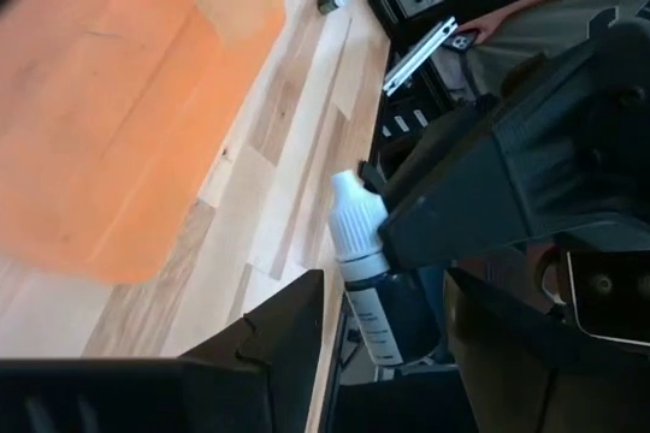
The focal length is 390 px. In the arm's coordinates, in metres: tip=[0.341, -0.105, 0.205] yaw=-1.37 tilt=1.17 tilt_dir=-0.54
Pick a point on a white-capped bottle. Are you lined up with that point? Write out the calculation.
White-capped bottle: at (361, 267)
Going straight down, the gripper lands at: (53, 334)
Error right in the image ≈ -0.025 m (measured in the arm's xy plane; from this camera angle, the point appears right of the landing spot)
Error up in the image ≈ -0.002 m
Image right, in the arm's axes = (cos(yaw), sin(yaw)) = (cos(-1.37), sin(-1.37)) = (0.199, -0.980)
Image up, in the arm's axes = (-sin(yaw), cos(yaw)) = (0.980, 0.199)
Move = error right × image right + error up × image up = -0.025 × (0.199, -0.980) + (-0.002) × (0.980, 0.199) = (-0.007, 0.024) m
New position = tip + move = (0.341, -0.105) + (-0.007, 0.024) = (0.334, -0.081) m
Distance to move = √((-0.007)² + 0.024²) = 0.025 m
Lined up (within 0.02 m)? 0.025 ≥ 0.02, so no
